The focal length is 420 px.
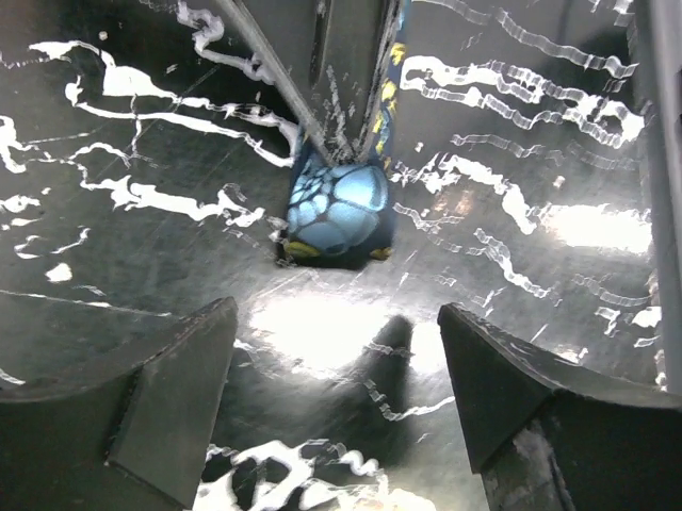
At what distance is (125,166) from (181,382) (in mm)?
96

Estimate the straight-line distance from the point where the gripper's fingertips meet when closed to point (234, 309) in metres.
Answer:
0.037

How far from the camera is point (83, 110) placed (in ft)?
0.521

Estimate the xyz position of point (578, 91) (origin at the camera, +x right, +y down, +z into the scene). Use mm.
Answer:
(126, -90, 220)

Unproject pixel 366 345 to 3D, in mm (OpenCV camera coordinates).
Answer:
(9, 34, 162)

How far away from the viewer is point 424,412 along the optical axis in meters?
0.161

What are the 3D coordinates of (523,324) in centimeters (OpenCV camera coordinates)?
(7.9, 2.8, 18.0)

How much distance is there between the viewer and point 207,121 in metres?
0.169

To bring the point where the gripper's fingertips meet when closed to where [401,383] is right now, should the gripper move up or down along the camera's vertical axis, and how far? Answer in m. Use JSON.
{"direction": "down", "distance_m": 0.029}

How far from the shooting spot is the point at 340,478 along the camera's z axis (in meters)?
0.148

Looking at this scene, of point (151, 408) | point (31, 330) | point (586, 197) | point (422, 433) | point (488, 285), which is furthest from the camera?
point (586, 197)

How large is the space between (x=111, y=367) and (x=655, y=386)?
21.9 cm

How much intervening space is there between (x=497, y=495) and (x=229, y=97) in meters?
0.168

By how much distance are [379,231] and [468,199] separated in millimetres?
66

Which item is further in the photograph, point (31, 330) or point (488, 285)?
point (488, 285)

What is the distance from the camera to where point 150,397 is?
0.285 feet

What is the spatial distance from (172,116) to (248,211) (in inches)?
1.97

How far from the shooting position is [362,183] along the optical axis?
14.0 centimetres

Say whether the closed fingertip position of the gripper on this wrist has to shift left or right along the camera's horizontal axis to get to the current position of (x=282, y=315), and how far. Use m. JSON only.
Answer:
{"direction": "left", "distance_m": 0.021}

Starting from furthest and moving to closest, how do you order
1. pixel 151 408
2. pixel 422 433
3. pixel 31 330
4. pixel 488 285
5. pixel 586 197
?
pixel 586 197 → pixel 488 285 → pixel 422 433 → pixel 31 330 → pixel 151 408

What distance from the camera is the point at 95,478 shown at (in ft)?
0.230

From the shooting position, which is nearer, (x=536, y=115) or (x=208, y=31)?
(x=208, y=31)

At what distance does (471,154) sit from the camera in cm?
19.4

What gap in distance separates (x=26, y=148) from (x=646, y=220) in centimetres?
27.8

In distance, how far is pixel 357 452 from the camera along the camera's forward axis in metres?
0.152

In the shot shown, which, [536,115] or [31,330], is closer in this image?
[31,330]

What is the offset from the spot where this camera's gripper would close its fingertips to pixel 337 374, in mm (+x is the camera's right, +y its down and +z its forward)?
(0, 24, 8)
